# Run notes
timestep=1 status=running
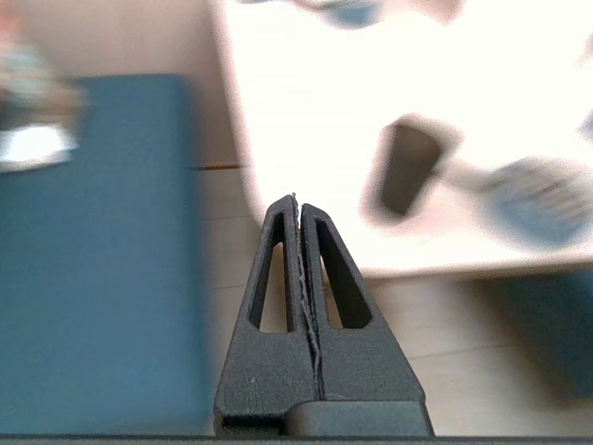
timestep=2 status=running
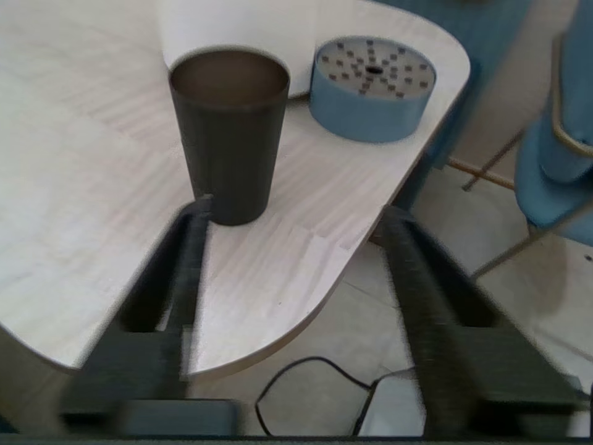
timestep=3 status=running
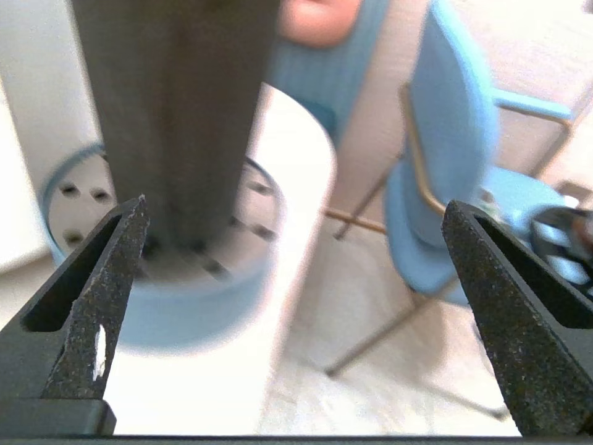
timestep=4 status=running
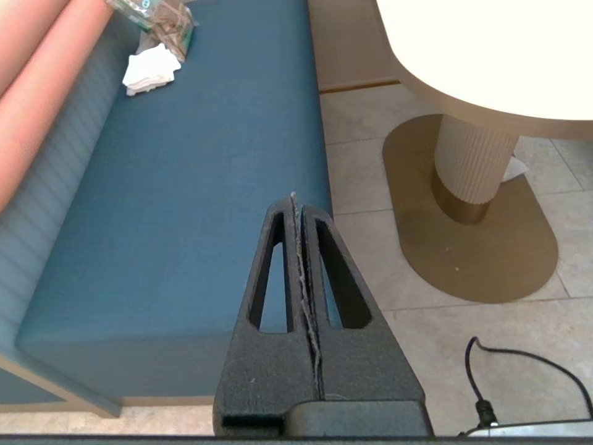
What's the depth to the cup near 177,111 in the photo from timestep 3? 15.2 centimeters.
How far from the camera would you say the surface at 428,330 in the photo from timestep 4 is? 94.4 centimeters.
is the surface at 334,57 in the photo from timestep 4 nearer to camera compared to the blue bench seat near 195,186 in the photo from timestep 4 Nope.
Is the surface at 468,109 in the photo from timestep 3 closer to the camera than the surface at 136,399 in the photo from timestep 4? Yep.
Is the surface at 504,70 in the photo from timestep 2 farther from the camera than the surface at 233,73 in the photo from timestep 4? Yep.
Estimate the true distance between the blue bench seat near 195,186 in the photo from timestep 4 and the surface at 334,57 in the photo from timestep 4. 99.5 centimeters.
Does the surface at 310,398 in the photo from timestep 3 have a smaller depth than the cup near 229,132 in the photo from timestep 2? Nope.
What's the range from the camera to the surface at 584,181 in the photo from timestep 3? 122.9 centimeters.
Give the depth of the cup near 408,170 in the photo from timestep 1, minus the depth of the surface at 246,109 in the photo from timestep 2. 24.3 centimeters.
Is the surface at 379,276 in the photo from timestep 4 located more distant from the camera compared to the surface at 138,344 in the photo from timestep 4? Yep.
